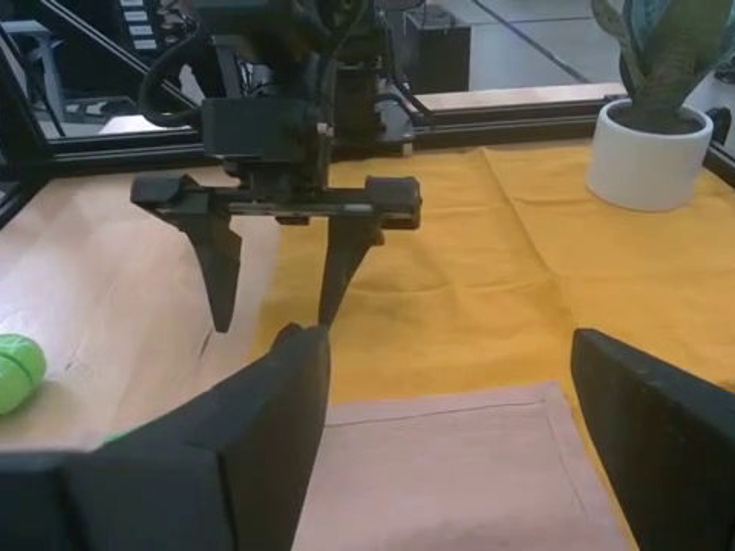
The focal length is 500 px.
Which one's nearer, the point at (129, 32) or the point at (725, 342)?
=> point at (725, 342)
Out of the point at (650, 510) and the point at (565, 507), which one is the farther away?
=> point at (565, 507)
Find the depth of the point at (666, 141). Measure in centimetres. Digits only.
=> 39.8
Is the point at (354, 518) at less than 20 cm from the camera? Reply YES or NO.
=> NO.
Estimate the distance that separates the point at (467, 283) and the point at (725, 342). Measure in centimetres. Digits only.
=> 17.6
